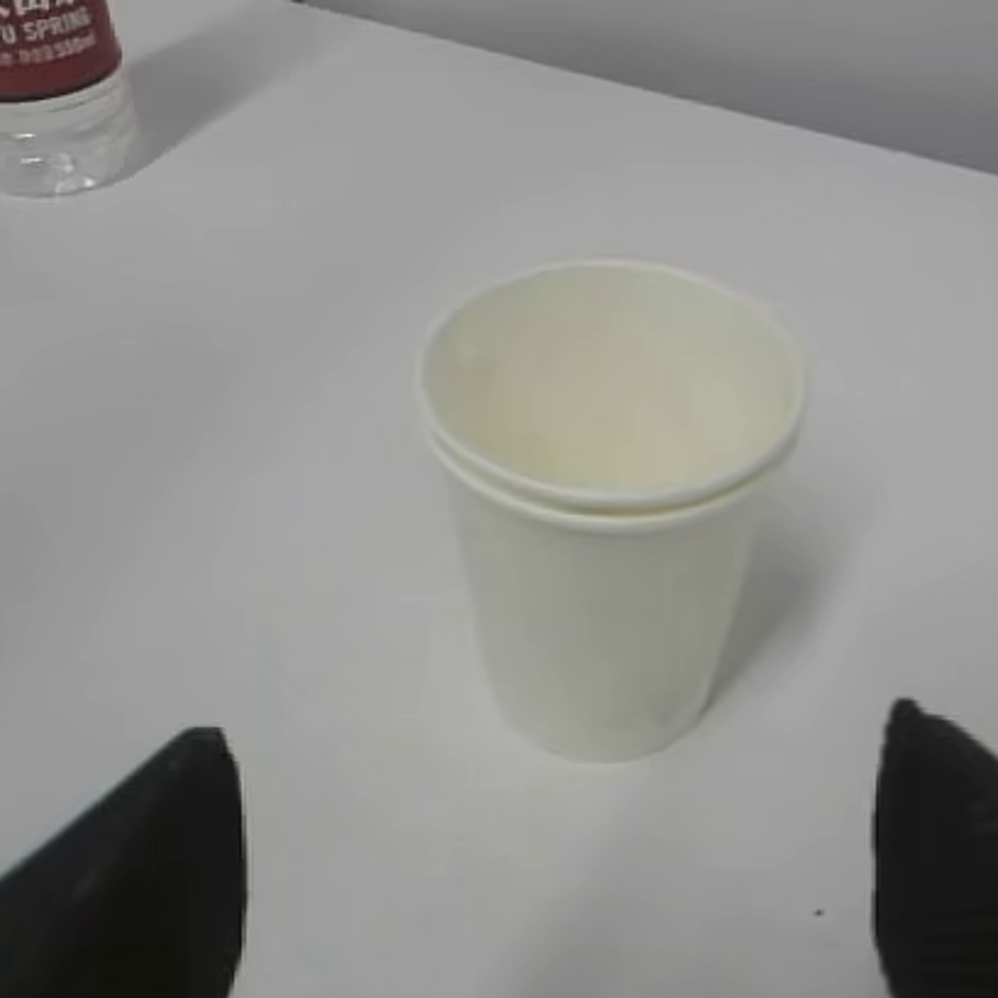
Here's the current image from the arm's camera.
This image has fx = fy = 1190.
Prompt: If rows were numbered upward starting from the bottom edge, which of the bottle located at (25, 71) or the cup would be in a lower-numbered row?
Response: the cup

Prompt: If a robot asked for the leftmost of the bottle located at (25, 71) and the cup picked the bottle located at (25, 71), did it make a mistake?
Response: no

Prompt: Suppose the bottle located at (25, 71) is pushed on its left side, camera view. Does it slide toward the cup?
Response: yes

